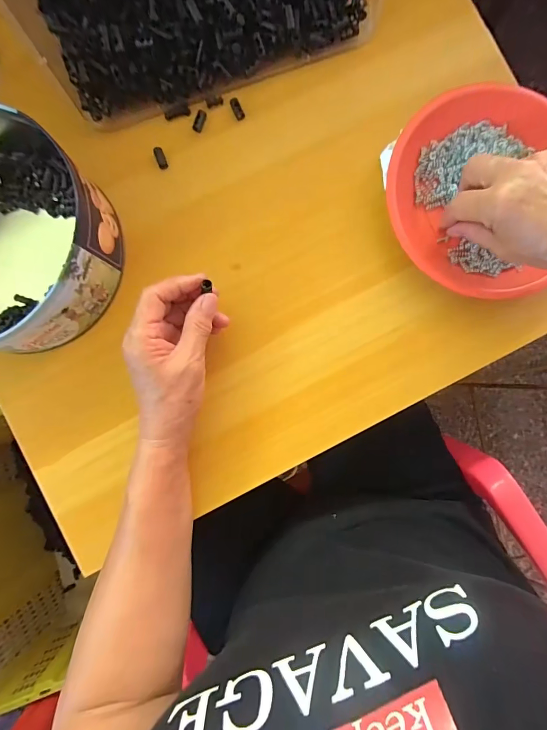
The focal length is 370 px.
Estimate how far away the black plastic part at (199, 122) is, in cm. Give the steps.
Edges: (203, 110), (195, 132)
True span: about 2.3 cm
Span in the image = sqrt((203 - 195)^2 + (132 - 110)^2) = 23 px
Distance = focal length * true span / span in the image = 370 * 2.3 / 23 = 37.0 cm
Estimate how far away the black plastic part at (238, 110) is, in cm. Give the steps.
Edges: (231, 98), (242, 120)
True span: about 2.5 cm
Span in the image = sqrt((242 - 231)^2 + (120 - 98)^2) = 25 px
Distance = focal length * true span / span in the image = 370 * 2.5 / 25 = 37.0 cm
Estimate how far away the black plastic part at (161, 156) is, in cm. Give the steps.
Edges: (155, 146), (165, 169)
True span: about 2.5 cm
Span in the image = sqrt((165 - 155)^2 + (169 - 146)^2) = 25 px
Distance = focal length * true span / span in the image = 370 * 2.5 / 25 = 37.0 cm
